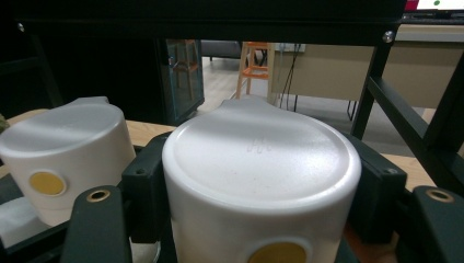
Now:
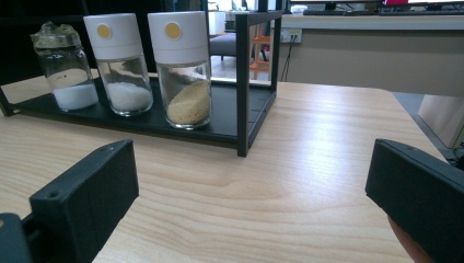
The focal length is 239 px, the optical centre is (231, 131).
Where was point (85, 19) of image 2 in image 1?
[1, 153]
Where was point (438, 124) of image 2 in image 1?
hidden
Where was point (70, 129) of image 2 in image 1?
out of view
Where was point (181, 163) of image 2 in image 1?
out of view
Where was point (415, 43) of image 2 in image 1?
[429, 54]
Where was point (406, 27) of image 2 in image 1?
[421, 38]
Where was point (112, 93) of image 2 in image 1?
out of view
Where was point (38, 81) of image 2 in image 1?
out of view
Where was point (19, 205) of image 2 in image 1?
out of view
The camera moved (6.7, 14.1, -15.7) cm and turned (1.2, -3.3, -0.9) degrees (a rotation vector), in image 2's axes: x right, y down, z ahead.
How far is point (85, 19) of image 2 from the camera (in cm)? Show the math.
Same point in image 1: (1, 153)
Lens distortion: small
With the camera's turn undone = (1, 153) rotated by (-1.2, 3.3, 0.9) degrees = (25, 153)
Parallax in y = 153 - 19 = 134 px
Pixels from centre = 153 - 131 = 22 px
Depth = (focal length * move down - pixels from centre * move ahead) / parallax = (239 * 14.1 - 22 * (-15.7)) / 134 = (3369.9 - (-345.4)) / 134 = 3715.3 / 134 = 27.7 cm
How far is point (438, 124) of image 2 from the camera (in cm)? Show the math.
Same point in image 1: hidden, so can't triangulate
Depth by eye: about 162.9 cm
